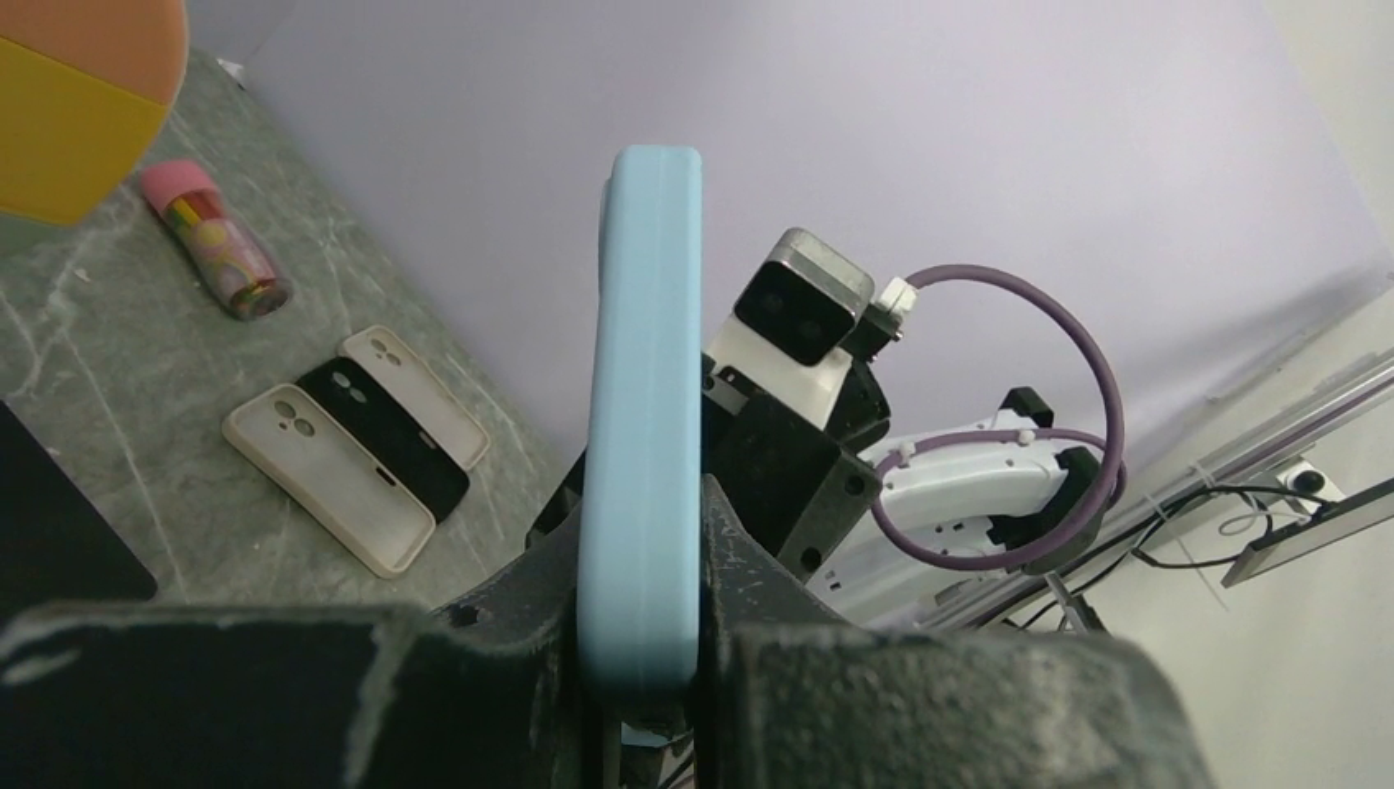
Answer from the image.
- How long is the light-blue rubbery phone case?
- 6.7cm
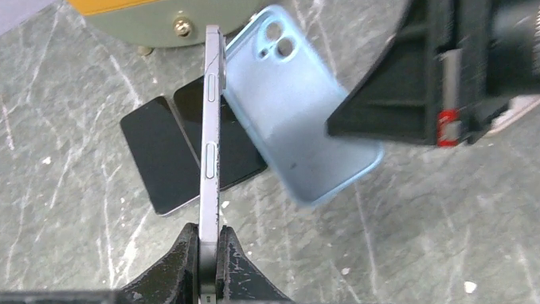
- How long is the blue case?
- 15.2cm
